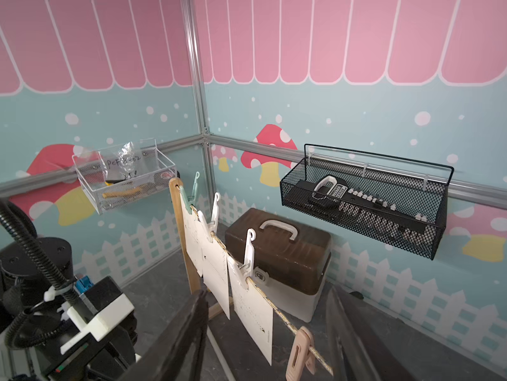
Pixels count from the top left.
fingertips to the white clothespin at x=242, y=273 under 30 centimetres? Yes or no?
Yes.
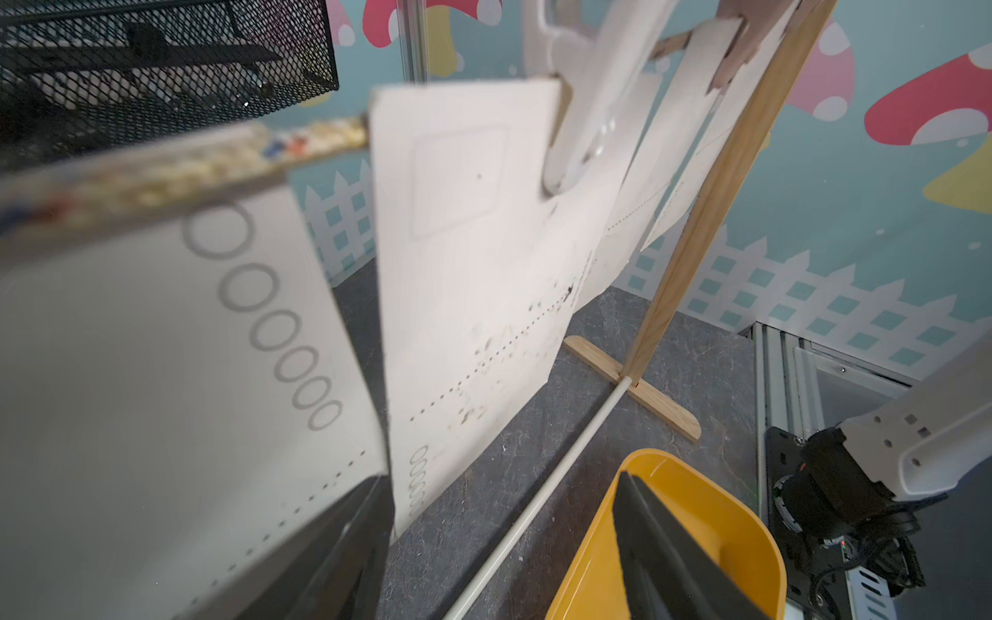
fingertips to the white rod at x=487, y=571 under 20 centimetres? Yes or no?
No.
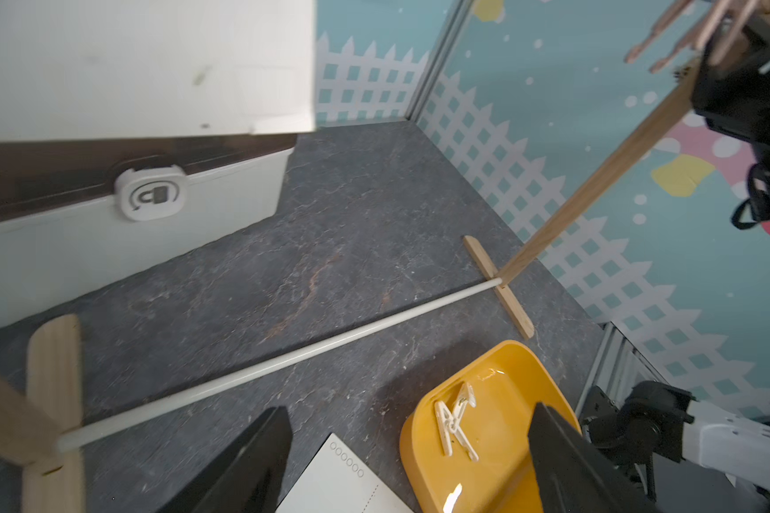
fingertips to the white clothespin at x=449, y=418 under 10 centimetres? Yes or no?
No.
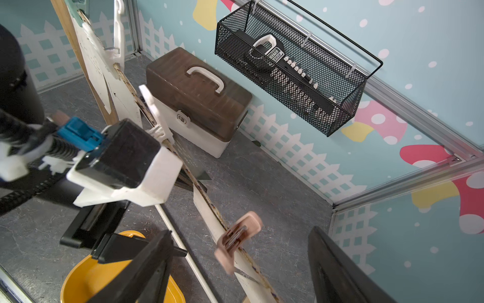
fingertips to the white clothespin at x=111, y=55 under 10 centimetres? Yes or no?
No.
